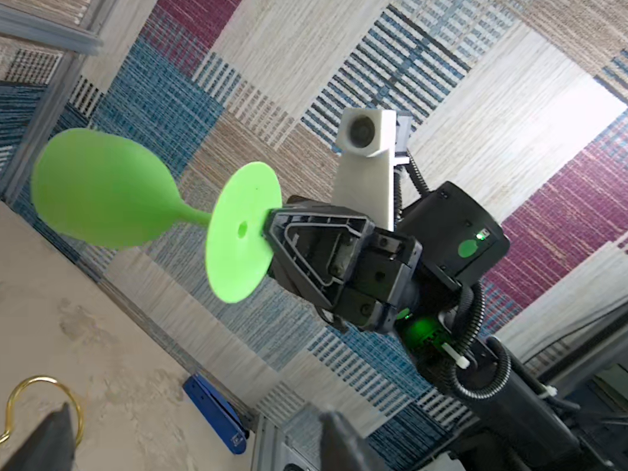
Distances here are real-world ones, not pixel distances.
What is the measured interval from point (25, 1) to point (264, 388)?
0.816 meters

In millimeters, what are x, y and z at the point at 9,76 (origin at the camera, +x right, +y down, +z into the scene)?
(-517, -257, 555)

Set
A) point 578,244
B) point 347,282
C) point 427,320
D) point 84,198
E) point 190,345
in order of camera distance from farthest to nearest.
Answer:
1. point 190,345
2. point 578,244
3. point 427,320
4. point 347,282
5. point 84,198

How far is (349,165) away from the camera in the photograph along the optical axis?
324 mm

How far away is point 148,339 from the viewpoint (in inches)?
30.05

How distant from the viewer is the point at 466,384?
414 mm

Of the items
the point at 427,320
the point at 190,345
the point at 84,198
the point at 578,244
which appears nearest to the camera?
the point at 84,198

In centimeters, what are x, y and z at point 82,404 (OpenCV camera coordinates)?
(-35.3, 24.8, 55.6)

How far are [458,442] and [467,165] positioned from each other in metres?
0.397

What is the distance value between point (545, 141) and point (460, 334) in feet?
1.566

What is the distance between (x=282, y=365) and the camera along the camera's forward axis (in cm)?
86.5

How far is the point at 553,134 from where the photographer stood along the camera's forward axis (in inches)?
29.09

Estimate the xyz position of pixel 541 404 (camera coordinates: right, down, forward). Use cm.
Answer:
(19.8, 14.4, 46.1)

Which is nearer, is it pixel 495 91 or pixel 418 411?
pixel 495 91

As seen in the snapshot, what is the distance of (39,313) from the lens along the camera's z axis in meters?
0.594

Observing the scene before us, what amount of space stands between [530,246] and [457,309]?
0.470m

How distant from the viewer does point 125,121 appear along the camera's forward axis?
0.715 meters

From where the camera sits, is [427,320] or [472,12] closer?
[427,320]

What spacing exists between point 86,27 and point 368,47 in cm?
50.9

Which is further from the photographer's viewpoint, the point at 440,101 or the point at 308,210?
the point at 440,101

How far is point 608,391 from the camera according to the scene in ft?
2.800

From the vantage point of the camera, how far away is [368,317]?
27.9cm

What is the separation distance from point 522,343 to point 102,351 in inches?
29.22
